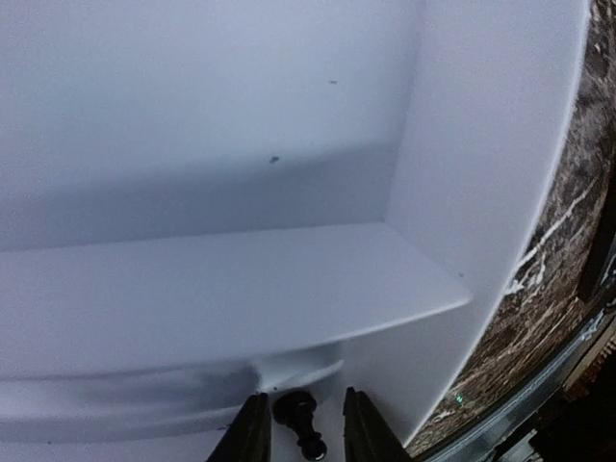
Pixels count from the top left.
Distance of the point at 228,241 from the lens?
roughly 6.7 centimetres
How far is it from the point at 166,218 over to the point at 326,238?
roughly 3.5 centimetres
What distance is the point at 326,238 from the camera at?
roughly 7.4 centimetres
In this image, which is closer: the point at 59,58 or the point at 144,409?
the point at 59,58
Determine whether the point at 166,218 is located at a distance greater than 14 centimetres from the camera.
no
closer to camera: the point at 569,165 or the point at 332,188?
the point at 332,188
